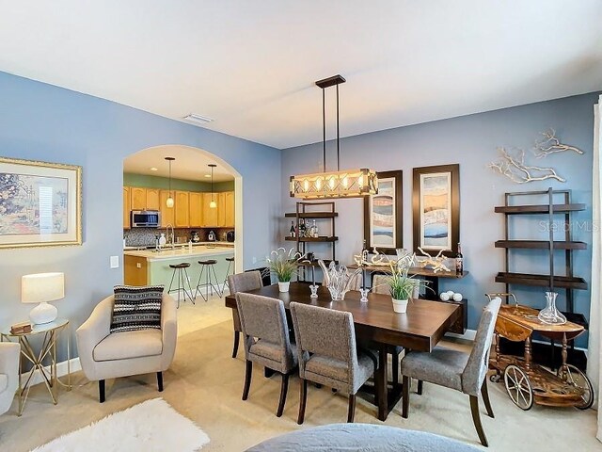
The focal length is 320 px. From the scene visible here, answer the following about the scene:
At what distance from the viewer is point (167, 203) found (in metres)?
7.71

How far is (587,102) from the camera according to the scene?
134 inches

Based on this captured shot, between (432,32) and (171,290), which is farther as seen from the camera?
(171,290)

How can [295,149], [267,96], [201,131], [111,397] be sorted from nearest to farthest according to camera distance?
[111,397] < [267,96] < [201,131] < [295,149]

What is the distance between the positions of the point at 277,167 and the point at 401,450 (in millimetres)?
5137

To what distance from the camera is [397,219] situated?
4.59m

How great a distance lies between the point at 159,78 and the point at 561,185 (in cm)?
427

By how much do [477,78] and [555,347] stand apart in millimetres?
2864

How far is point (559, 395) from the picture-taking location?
2504mm

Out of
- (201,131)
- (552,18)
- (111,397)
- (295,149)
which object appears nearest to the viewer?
(552,18)

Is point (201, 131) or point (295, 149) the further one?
point (295, 149)

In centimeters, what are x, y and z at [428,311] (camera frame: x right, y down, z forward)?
(106, 71, 268)

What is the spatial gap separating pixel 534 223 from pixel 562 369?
159 cm

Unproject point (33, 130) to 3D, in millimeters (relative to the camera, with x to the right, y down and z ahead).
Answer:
(-2481, -885, 2996)

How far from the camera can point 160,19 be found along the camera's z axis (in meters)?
2.09

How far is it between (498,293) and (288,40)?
3601 millimetres

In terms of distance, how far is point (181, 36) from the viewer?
7.50 ft

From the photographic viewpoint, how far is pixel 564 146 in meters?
3.48

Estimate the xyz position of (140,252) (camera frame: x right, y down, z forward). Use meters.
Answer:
(-3.14, 0.52, 6.32)

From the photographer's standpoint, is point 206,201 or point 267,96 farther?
point 206,201

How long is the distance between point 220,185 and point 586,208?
8.15 meters

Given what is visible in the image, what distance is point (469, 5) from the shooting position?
6.48ft

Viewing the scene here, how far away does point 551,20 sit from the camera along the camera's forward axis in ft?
6.98
